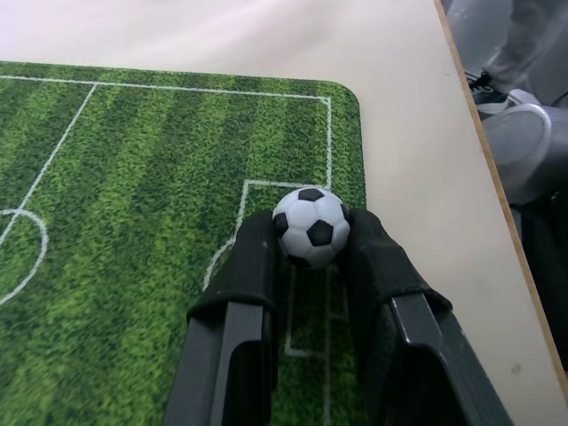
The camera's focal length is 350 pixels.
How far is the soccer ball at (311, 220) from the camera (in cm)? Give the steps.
Real size: about 2.1 cm
Opposite edges: (301, 189), (326, 265)
Size in the image = sqrt((326 - 301)^2 + (265 - 189)^2) = 80 px
Distance = focal length * real size / size in the image = 350 * 2.1 / 80 = 9.2 cm
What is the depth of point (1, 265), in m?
0.104
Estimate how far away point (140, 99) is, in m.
0.152
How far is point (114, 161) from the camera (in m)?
0.129
